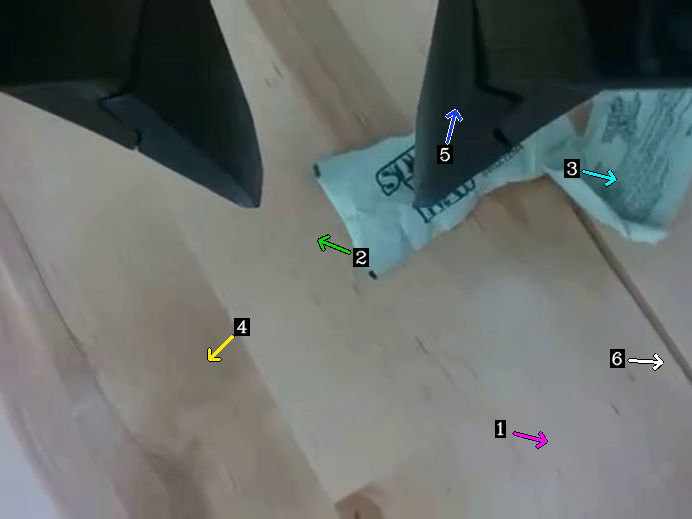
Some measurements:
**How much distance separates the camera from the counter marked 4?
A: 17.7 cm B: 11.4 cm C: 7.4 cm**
B

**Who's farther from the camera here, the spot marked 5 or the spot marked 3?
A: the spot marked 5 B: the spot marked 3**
B

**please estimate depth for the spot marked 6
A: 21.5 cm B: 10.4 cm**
B

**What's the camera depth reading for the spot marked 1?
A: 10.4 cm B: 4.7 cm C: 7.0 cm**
A

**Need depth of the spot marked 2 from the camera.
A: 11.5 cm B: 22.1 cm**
A

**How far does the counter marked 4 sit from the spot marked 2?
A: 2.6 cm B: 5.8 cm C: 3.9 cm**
C

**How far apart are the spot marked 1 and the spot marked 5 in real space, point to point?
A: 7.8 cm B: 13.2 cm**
A

